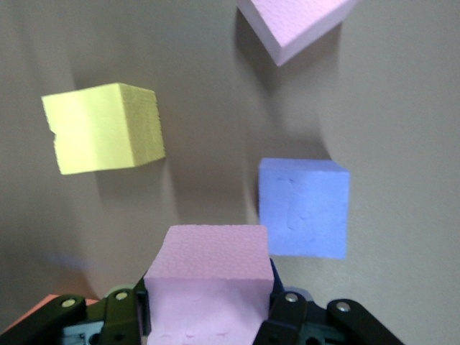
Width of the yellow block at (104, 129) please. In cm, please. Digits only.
8.1
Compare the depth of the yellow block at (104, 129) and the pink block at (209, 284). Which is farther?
yellow block
